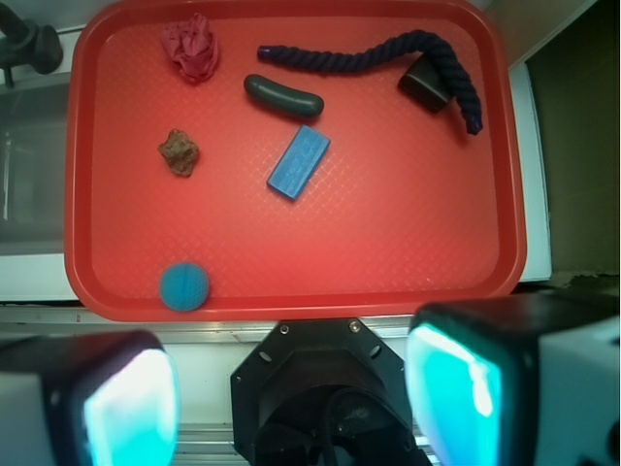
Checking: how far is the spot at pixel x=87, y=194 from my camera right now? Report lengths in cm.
It's roughly 28.1 centimeters from the lens.
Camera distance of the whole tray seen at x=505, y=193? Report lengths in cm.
The camera is 28.7 centimeters from the whole tray seen at x=505, y=193.
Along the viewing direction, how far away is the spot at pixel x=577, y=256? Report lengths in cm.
27.2 centimeters or so.
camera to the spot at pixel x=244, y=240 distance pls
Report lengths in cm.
It's 28.7 centimeters away.
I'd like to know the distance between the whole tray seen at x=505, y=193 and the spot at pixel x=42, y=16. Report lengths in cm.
~47.9 centimeters
